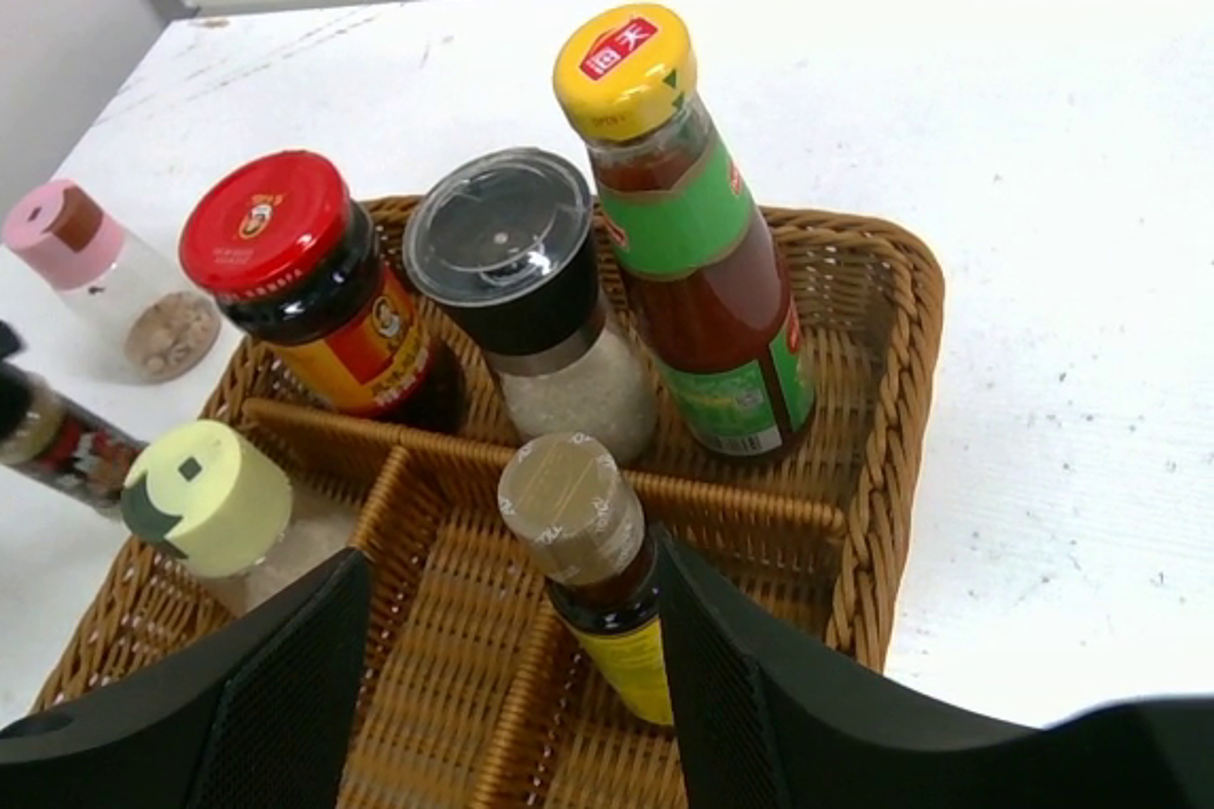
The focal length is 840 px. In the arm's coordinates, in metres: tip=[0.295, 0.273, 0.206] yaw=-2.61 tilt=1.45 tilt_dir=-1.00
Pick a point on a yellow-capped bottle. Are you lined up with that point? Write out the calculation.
Yellow-capped bottle: at (702, 270)
Going straight down, the gripper lands at: (687, 778)
Offset right in the image ≈ 0.039 m
Offset up in the image ≈ 0.106 m
Image right, in the arm's axes = (cos(yaw), sin(yaw)) = (cos(-2.61), sin(-2.61)) = (-0.862, -0.507)
Image up, in the arm's axes = (-sin(yaw), cos(yaw)) = (0.507, -0.862)
Move = offset right × image right + offset up × image up = 0.039 × (-0.862, -0.507) + 0.106 × (0.507, -0.862) = (0.020, -0.111) m
Goal = tip + move = (0.295, 0.273) + (0.020, -0.111) = (0.315, 0.162) m
Length of the move = √(0.020² + (-0.111)²) = 0.113 m
Lined up (within 0.02 m)? 0.113 ≥ 0.02, so no
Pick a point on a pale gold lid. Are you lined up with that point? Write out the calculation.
Pale gold lid: at (566, 500)
Going straight down, the gripper lands at: (687, 778)
Offset right in the image ≈ 0.003 m
Offset up in the image ≈ 0.026 m
Image right, in the arm's axes = (cos(yaw), sin(yaw)) = (cos(-2.61), sin(-2.61)) = (-0.862, -0.507)
Image up, in the arm's axes = (-sin(yaw), cos(yaw)) = (0.507, -0.862)
Move = offset right × image right + offset up × image up = 0.003 × (-0.862, -0.507) + 0.026 × (0.507, -0.862) = (0.011, -0.024) m
Goal = tip + move = (0.295, 0.273) + (0.011, -0.024) = (0.306, 0.249) m
Length of the move = √(0.011² + (-0.024)²) = 0.026 m
Lined up (within 0.02 m)? 0.026 ≥ 0.02, so no
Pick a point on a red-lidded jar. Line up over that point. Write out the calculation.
Red-lidded jar: at (278, 242)
Going straight down, the gripper lands at: (687, 778)
Offset right in the image ≈ -0.100 m
Offset up in the image ≈ 0.154 m
Image right, in the arm's axes = (cos(yaw), sin(yaw)) = (cos(-2.61), sin(-2.61)) = (-0.862, -0.507)
Image up, in the arm's axes = (-sin(yaw), cos(yaw)) = (0.507, -0.862)
Move = offset right × image right + offset up × image up = -0.100 × (-0.862, -0.507) + 0.154 × (0.507, -0.862) = (0.164, -0.082) m
Goal = tip + move = (0.295, 0.273) + (0.164, -0.082) = (0.459, 0.191) m
Length of the move = √(0.164² + (-0.082)²) = 0.183 m
Lined up already (within 0.02 m)? 0.183 ≥ 0.02, so no
